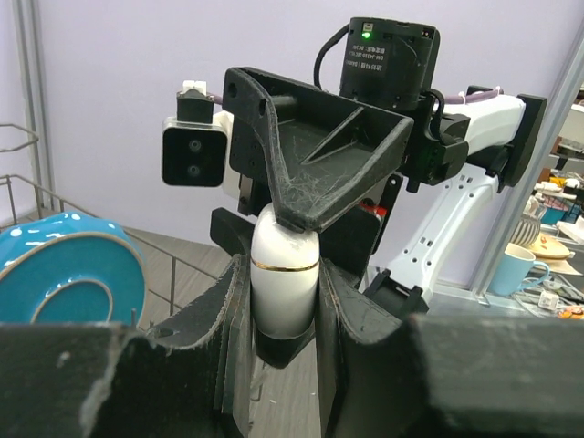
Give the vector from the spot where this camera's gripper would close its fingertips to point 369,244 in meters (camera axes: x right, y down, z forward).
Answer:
(0.043, -0.006, 0.038)

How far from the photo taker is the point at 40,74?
0.736m

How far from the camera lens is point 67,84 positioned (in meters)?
0.744

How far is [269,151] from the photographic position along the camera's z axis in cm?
13.9

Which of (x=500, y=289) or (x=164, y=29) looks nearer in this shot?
(x=164, y=29)

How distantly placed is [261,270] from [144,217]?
2.619ft

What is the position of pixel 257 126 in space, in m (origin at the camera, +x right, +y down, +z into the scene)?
(-0.017, -0.045, 0.169)

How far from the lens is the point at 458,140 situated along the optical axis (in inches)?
11.33

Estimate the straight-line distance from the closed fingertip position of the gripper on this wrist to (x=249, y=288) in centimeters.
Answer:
3.5

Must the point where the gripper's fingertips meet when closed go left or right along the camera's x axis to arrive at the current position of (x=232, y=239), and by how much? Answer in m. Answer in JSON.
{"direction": "left", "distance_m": 0.033}

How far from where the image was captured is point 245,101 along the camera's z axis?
178mm

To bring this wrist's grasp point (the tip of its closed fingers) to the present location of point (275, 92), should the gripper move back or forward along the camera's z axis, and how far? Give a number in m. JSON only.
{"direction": "forward", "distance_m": 0.030}

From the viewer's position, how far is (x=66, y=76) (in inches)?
29.05

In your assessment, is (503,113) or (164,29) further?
(164,29)

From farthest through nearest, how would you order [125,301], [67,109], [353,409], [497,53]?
[67,109]
[497,53]
[125,301]
[353,409]

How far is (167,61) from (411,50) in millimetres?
616

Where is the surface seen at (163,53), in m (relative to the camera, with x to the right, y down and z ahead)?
(-0.253, -0.329, 0.697)

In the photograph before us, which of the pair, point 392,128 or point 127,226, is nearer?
point 392,128

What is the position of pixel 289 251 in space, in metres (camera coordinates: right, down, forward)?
(-0.001, 0.009, 0.109)

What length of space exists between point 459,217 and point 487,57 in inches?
13.91

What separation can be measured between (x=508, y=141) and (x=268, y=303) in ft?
1.505

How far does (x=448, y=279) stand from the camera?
79.9cm

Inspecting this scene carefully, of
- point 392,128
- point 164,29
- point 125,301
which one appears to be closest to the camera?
point 392,128

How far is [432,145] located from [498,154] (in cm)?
24.8

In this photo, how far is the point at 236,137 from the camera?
210 mm

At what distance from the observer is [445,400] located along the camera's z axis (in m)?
0.031

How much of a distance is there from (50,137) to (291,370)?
0.732m
